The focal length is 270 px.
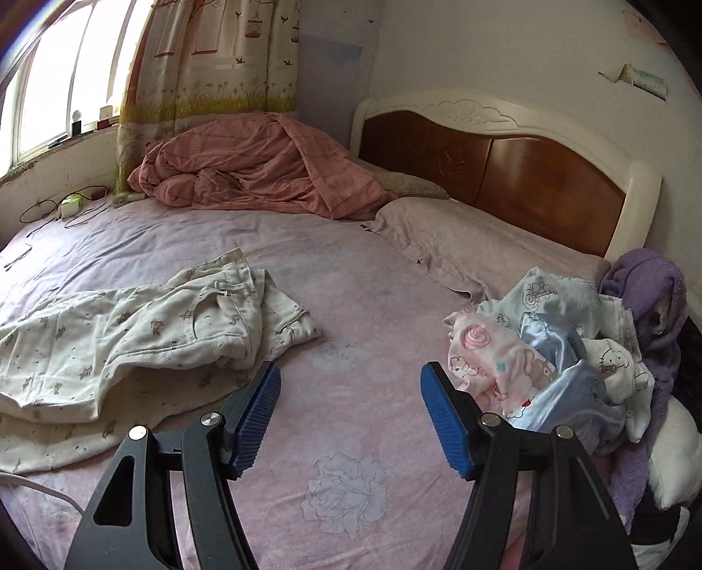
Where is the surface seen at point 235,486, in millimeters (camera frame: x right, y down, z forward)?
(-96, 159, 170)

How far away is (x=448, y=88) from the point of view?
766 mm

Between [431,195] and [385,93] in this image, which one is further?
[385,93]

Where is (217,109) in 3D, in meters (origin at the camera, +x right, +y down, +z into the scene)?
(-0.600, -0.838, 0.891)

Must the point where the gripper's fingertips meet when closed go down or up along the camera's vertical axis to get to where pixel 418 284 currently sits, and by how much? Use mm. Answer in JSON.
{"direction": "up", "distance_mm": 58}

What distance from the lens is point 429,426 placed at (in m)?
0.248

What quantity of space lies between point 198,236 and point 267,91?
34.87 inches

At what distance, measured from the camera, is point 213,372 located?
0.260 metres

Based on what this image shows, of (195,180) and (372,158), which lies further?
(372,158)

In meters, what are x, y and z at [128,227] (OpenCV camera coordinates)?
(-0.633, -0.195, 0.560)

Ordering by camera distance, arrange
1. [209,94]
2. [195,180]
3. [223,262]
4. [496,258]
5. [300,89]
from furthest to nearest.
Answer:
[300,89]
[209,94]
[195,180]
[496,258]
[223,262]

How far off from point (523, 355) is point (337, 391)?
19.1 cm

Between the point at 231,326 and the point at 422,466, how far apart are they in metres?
0.241

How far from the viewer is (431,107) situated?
86.2 cm

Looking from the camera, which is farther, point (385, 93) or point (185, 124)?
point (385, 93)

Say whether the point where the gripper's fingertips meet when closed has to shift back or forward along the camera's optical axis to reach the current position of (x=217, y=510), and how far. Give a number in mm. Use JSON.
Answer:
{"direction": "back", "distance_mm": 90}

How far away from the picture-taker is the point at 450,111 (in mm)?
793

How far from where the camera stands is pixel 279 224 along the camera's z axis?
641mm

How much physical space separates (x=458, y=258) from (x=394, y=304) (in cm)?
17.9

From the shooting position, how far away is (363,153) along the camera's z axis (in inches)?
50.23

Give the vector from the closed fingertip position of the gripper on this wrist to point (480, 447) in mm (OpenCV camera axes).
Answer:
(37, 8, -64)

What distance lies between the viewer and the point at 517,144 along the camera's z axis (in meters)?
0.614

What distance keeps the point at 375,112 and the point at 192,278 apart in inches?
49.84

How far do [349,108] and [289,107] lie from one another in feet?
1.175

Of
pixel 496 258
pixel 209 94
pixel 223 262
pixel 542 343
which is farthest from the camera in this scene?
pixel 209 94

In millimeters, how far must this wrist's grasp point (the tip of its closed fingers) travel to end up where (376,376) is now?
181

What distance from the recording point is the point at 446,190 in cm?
89.4
